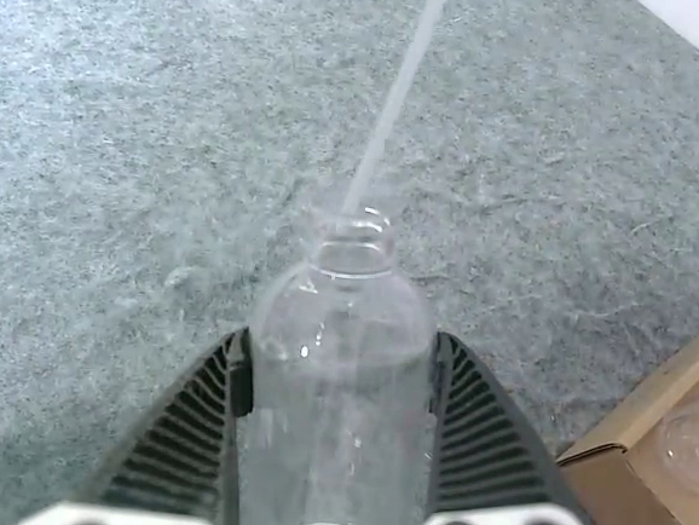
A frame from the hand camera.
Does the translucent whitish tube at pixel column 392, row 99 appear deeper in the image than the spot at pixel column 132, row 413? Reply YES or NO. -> YES
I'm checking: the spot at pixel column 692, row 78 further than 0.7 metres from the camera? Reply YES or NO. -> NO
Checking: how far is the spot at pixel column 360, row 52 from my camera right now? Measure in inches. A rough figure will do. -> 13 inches
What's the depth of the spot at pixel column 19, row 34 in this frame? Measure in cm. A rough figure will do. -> 31 centimetres
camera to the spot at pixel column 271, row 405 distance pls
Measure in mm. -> 135 millimetres
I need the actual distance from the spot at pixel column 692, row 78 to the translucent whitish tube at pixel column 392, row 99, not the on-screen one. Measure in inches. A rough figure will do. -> 9 inches
